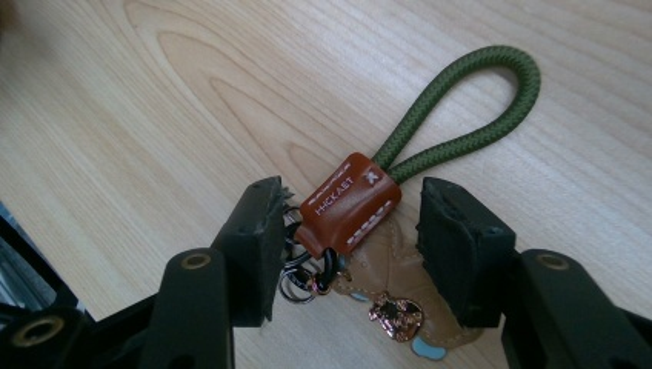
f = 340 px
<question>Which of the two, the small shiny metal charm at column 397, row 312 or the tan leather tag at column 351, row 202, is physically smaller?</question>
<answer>small shiny metal charm</answer>
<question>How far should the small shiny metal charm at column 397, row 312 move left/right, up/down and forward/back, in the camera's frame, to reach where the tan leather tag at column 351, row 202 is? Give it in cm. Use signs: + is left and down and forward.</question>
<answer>2, -4, 0</answer>
